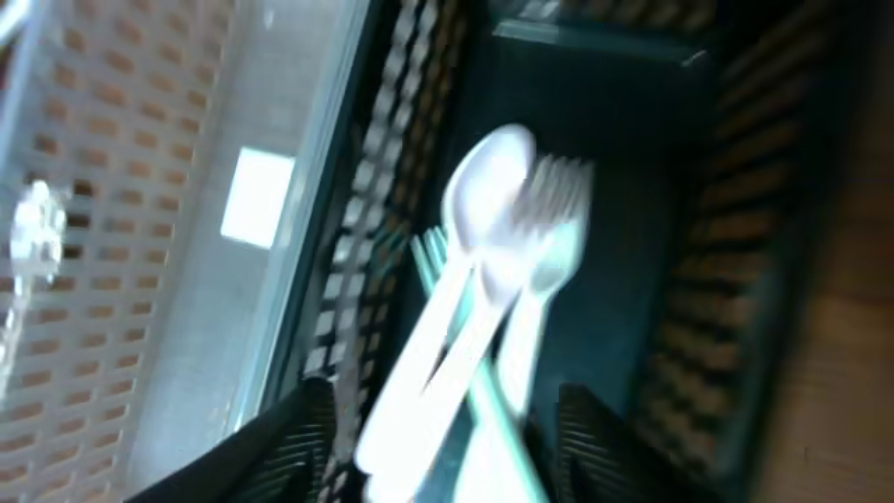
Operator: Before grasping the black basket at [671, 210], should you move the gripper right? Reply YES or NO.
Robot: YES
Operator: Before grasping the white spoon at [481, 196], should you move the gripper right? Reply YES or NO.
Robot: YES
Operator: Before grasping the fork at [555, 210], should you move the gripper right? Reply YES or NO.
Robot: YES
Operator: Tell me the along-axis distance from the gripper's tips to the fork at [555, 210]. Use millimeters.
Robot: About 107 mm
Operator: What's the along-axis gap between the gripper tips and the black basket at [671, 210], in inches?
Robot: About 4.0 in
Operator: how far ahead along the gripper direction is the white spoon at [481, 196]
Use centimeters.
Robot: About 10.9 cm
